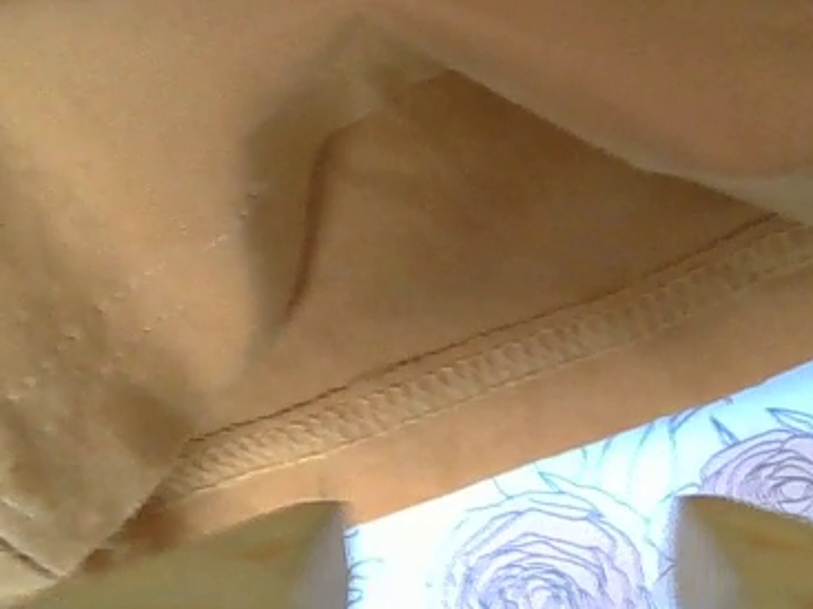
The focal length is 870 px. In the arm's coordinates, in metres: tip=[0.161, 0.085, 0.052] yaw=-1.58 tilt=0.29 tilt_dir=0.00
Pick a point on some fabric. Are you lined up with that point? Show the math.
Fabric: pixel (371, 94)
Going straight down, the gripper lands at: (510, 404)
Offset right in the picture ≈ -0.018 m
Offset up in the picture ≈ 0.048 m
Picture right, in the arm's axes = (cos(yaw), sin(yaw)) = (cos(-1.58), sin(-1.58)) = (-0.009, -1.000)
Picture up, in the arm's axes = (-sin(yaw), cos(yaw)) = (1.000, -0.009)
Move = offset right × picture right + offset up × picture up = -0.018 × (-0.009, -1.000) + 0.048 × (1.000, -0.009) = (0.048, 0.018) m
Goal = tip + move = (0.161, 0.085) + (0.048, 0.018) = (0.209, 0.103) m
Length of the move = √(0.048² + 0.018²) = 0.051 m
Lined up (within 0.02 m)? 0.051 ≥ 0.02, so no
